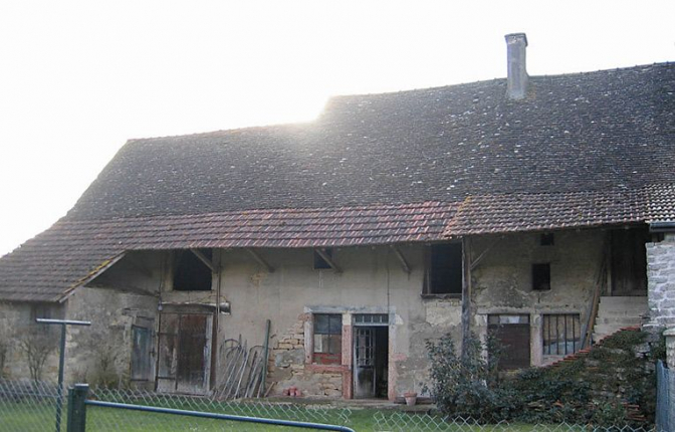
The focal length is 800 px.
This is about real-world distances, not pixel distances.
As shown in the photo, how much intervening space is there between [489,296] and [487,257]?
0.78m

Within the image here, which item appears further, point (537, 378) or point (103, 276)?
point (103, 276)

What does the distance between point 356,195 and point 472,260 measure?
133 inches

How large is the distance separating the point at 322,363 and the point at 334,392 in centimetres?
69

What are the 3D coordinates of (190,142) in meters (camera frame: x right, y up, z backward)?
(-4.13, 2.07, -22.39)

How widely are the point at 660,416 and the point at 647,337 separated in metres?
2.05

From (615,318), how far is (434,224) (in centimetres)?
376

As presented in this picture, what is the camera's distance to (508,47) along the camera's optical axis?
791 inches

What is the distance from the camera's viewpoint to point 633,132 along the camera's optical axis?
1711 cm

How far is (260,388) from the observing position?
56.3 feet

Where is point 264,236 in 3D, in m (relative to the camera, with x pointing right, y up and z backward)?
(-1.54, -0.44, -16.88)

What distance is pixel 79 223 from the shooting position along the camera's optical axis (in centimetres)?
1995

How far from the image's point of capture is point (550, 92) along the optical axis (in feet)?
64.0

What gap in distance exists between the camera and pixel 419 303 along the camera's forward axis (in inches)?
641

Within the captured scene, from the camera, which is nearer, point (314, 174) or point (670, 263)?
point (670, 263)

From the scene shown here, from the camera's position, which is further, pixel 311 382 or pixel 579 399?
pixel 311 382

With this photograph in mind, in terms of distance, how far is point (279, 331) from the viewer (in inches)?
685

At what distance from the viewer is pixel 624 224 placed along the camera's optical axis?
13.7m

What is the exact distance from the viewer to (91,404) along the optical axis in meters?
6.41

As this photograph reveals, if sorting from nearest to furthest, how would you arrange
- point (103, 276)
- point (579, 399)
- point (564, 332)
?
point (579, 399) → point (564, 332) → point (103, 276)

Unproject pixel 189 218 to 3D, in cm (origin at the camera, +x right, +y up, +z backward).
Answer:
(-342, -6, -1842)

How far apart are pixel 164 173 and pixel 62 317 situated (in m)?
5.63

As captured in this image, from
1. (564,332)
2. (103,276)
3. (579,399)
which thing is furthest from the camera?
(103,276)
